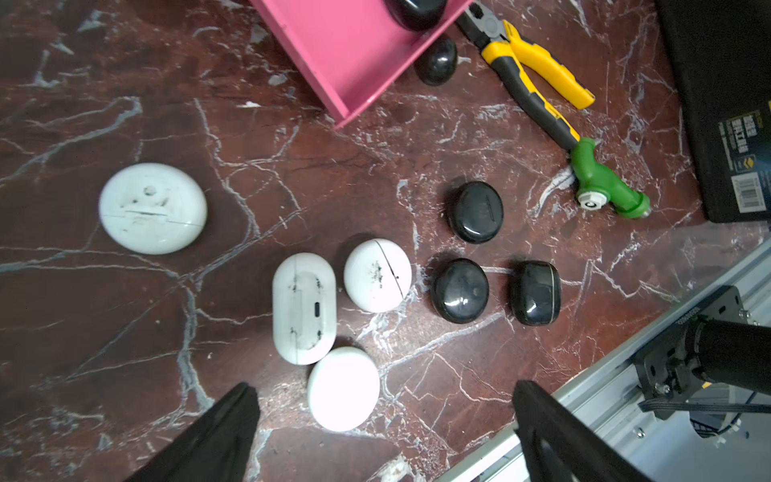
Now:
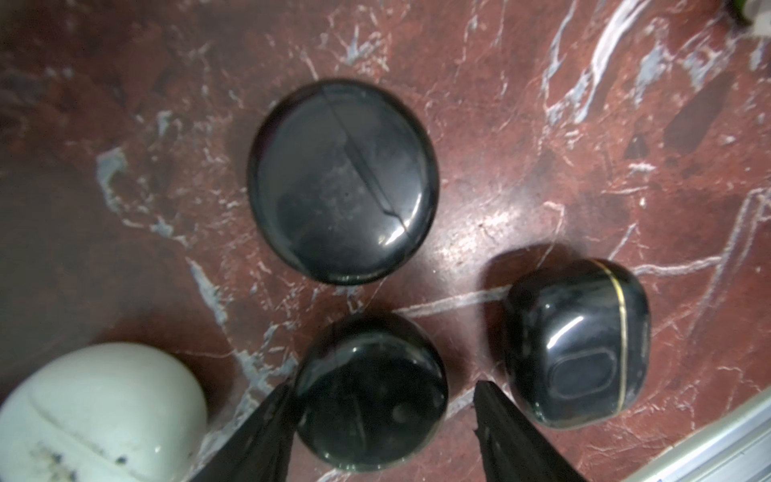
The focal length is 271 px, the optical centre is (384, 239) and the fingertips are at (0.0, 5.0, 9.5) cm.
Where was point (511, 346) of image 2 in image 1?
[515, 291]
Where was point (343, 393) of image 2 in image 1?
[459, 277]
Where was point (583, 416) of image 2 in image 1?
[540, 318]
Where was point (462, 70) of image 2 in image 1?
[504, 191]
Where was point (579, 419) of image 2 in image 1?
[538, 323]
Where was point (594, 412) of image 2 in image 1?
[544, 317]
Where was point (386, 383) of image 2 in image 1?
[473, 279]
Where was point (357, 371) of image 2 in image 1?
[465, 270]
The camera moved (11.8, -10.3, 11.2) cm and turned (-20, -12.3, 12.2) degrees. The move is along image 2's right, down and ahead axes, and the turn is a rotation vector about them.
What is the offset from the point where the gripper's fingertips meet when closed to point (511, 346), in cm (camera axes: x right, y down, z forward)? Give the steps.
Same point in image 1: (515, 291)
Lens distortion: small
With the camera's turn undone = (515, 291) rotated by (20, 12.3, -12.2) degrees = (598, 156)
Shift in y = 156 - 346 = -190 px
Pixels from centre = 156 - 239 = -83 px
Depth = (focal length * move down - pixels from centre * move ahead) / shift = (271 * (-10.3) - (-83) * 11.2) / (-190) = (-2791.3 - (-929.6)) / (-190) = -1861.7 / (-190) = 9.8 cm
Right of the camera ≈ 4.6 cm
Down from the camera ≈ 3.6 cm
From the fingertips = (right, down, depth) - fingertips = (4.6, 3.6, 9.8) - (0.0, 5.0, 9.5) = (4.6, -1.4, 0.3) cm
Would the fingertips close on that exact spot? maybe
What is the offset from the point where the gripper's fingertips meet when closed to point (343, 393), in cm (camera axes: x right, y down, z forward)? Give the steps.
Same point in image 1: (459, 277)
Lens distortion: small
With the camera's turn undone = (459, 277) rotated by (20, 12.3, -12.2) degrees = (526, 155)
Shift in y = 155 - 393 = -238 px
Pixels from centre = 155 - 239 = -84 px
Depth = (focal length * move down - pixels from centre * move ahead) / shift = (271 * (-10.3) - (-84) * 11.2) / (-238) = (-2791.3 - (-940.8)) / (-238) = -1850.5 / (-238) = 7.8 cm
Right of the camera ≈ -1.2 cm
Down from the camera ≈ 4.1 cm
From the fingertips = (right, down, depth) - fingertips = (-1.2, 4.1, 7.8) - (0.0, 5.0, 9.5) = (-1.2, -0.9, -1.7) cm
Would the fingertips close on that exact spot? maybe
